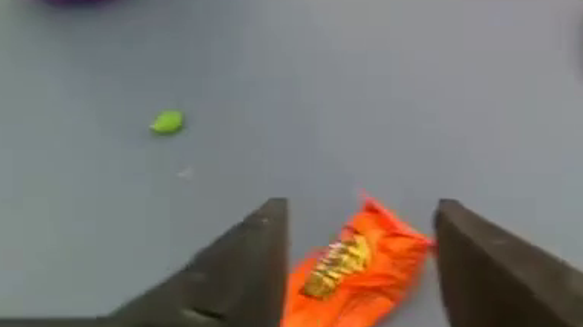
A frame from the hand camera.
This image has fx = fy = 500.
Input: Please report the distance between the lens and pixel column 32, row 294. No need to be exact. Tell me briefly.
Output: Looking through the camera, pixel column 32, row 294 is about 20 centimetres away.
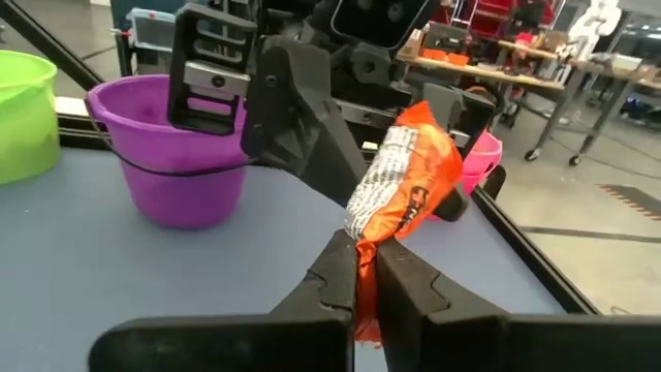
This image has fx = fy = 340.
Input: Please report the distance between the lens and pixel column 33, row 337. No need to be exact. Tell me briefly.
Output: Looking through the camera, pixel column 33, row 337 is about 24 centimetres away.
